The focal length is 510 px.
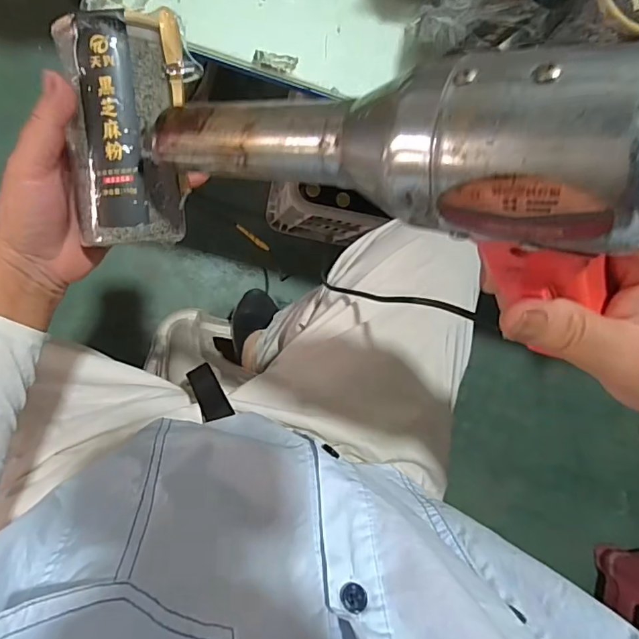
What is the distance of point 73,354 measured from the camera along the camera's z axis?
0.56m

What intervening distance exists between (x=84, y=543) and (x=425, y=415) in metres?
0.32

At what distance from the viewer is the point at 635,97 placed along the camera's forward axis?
0.12m

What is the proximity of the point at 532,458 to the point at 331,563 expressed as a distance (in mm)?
983

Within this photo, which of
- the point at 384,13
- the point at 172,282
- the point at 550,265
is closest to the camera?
the point at 550,265

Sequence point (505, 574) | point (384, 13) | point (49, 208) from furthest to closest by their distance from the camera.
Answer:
point (384, 13)
point (505, 574)
point (49, 208)

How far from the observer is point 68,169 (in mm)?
278

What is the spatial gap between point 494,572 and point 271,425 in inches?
5.81

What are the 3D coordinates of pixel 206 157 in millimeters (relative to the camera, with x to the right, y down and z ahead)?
(-49, -70, 209)

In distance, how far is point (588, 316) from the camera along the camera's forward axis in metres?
0.19

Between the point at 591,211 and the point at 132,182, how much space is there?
0.23 metres

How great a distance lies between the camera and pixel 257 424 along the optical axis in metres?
0.34

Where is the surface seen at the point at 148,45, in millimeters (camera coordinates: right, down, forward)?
(-97, -155, 263)

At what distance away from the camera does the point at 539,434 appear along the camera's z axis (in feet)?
3.64

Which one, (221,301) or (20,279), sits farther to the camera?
(221,301)

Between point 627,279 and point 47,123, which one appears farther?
point 47,123

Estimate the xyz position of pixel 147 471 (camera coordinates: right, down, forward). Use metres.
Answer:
(-0.099, 0.084, 0.289)

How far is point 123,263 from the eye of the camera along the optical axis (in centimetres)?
93.9

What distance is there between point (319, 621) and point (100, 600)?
0.10m

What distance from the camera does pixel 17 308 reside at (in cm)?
28.3

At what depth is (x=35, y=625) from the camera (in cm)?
19.9

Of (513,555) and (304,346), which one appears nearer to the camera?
(513,555)

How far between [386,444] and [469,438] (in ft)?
2.54
